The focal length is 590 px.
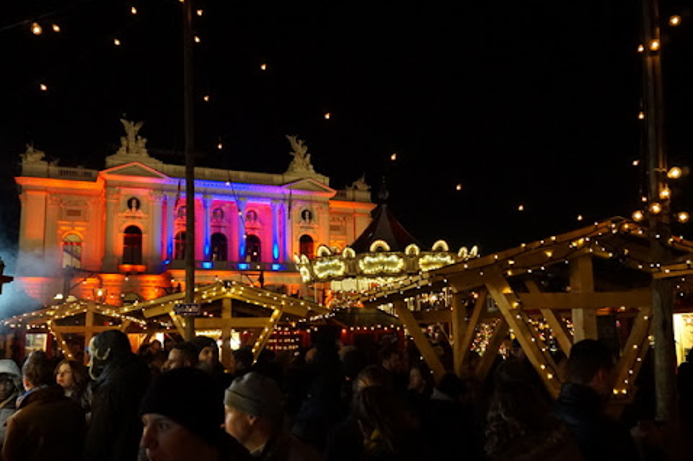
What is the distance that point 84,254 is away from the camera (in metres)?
38.2

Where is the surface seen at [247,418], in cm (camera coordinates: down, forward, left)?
(83, 256, 44)

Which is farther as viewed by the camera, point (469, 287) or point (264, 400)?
point (469, 287)

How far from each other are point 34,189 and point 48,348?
54.6 feet

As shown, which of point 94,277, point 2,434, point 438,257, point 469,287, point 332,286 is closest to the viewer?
point 2,434

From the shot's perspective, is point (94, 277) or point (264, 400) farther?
point (94, 277)

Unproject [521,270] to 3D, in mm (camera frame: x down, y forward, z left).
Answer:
(528, 7686, -2294)

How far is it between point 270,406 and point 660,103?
5.14 m

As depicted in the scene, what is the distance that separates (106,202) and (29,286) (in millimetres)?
6915

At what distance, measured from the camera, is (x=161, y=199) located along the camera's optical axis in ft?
130

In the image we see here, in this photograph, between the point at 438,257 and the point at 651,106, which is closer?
the point at 651,106

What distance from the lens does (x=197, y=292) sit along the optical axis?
12.0 m

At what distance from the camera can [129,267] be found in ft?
123

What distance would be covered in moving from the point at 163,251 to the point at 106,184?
5.58 meters

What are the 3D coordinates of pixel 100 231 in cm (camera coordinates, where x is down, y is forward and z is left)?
(6, 3853, 1620)

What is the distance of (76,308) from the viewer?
624 inches

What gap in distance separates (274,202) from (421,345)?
108ft

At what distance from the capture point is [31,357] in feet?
14.1

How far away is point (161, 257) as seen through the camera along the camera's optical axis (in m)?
38.7

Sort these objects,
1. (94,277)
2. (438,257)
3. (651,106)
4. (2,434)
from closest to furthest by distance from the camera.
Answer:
1. (2,434)
2. (651,106)
3. (438,257)
4. (94,277)

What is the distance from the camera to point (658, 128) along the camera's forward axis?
5.76 meters

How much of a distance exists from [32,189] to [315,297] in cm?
1965

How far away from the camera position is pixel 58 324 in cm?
1773
